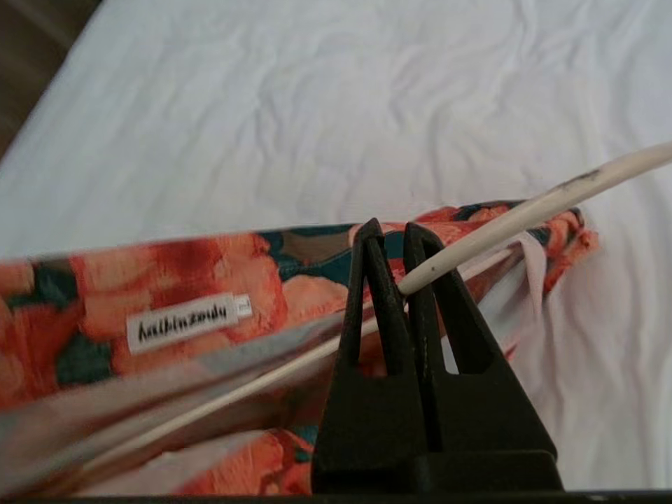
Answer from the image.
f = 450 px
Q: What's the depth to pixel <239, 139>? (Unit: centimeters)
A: Close to 61 centimeters.
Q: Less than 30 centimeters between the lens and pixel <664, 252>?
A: no
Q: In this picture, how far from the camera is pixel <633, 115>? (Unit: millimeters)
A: About 435 millimeters from the camera.
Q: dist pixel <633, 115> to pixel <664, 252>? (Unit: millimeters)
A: It comes to 148 millimeters.
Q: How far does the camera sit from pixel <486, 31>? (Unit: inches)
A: Roughly 21 inches.
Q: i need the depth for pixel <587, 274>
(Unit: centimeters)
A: Looks like 39 centimeters.
